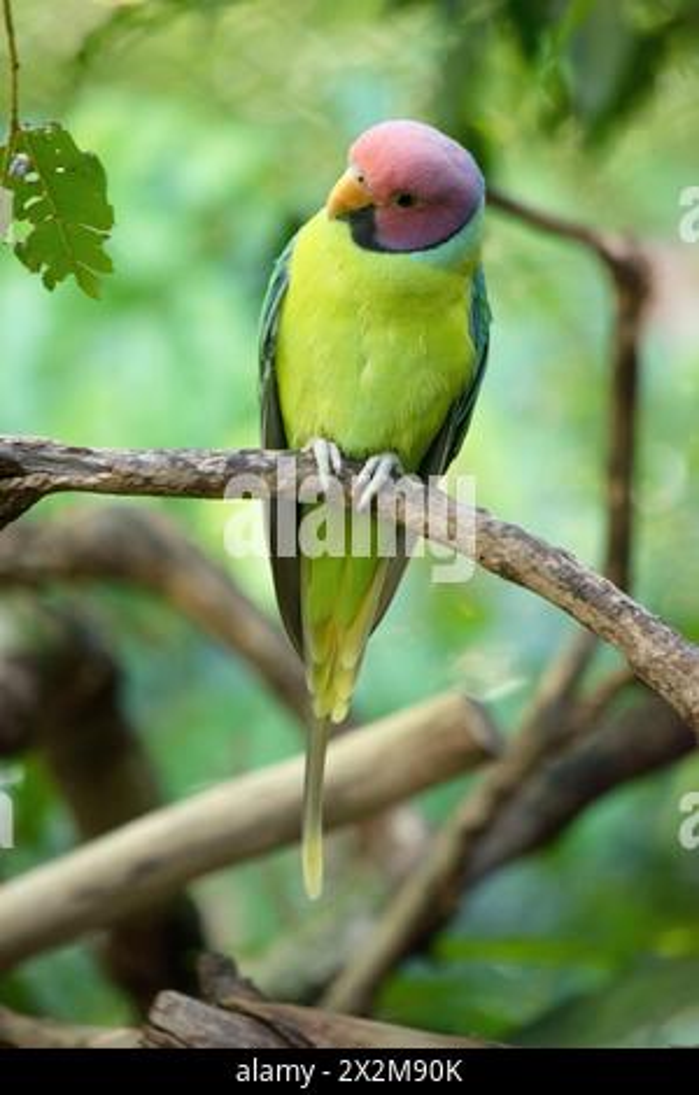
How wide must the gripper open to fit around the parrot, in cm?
8.2

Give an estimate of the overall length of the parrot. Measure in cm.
30.0

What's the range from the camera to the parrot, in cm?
109.2

